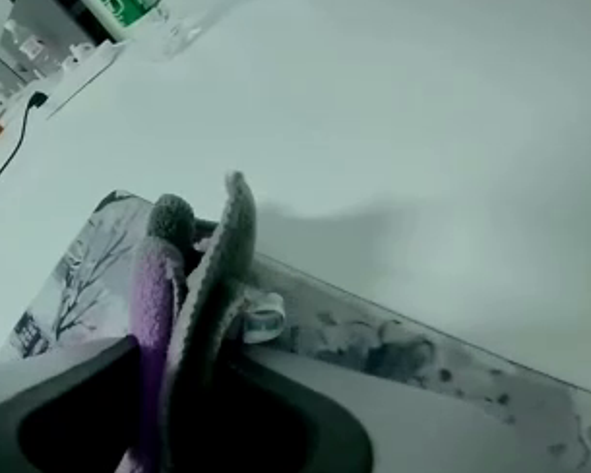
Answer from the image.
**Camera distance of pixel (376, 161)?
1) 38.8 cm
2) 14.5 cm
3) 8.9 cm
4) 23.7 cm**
2

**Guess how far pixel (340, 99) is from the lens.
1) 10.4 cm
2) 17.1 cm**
2

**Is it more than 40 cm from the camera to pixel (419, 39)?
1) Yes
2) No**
2

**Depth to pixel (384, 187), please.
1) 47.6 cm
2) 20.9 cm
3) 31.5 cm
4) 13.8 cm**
4

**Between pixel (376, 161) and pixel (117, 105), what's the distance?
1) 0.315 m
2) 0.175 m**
1

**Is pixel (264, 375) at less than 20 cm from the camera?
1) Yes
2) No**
1

